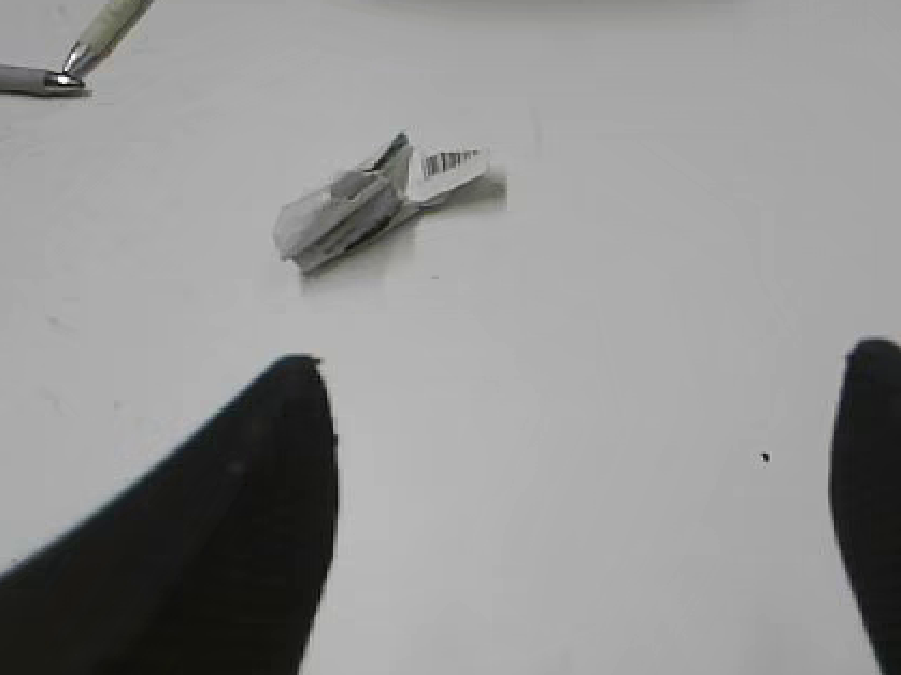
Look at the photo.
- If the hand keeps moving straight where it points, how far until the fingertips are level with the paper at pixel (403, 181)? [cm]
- About 30.2 centimetres.
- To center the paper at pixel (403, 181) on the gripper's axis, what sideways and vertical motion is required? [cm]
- It's 7.1 centimetres left and 9.7 centimetres down.
